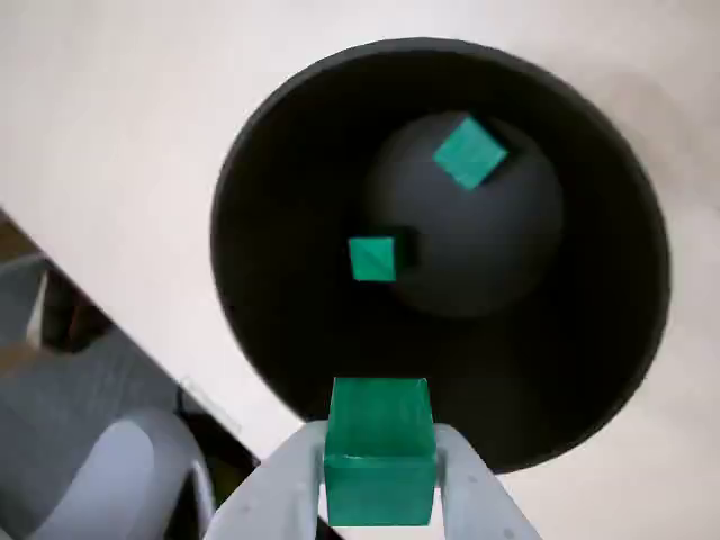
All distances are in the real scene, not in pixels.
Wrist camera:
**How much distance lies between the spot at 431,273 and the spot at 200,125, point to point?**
Best guess: 6.7 inches.

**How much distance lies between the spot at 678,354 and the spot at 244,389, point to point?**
Best guess: 11.1 inches.

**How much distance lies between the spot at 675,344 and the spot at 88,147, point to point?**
Best guess: 15.2 inches.

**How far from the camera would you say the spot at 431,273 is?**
8.9 inches.

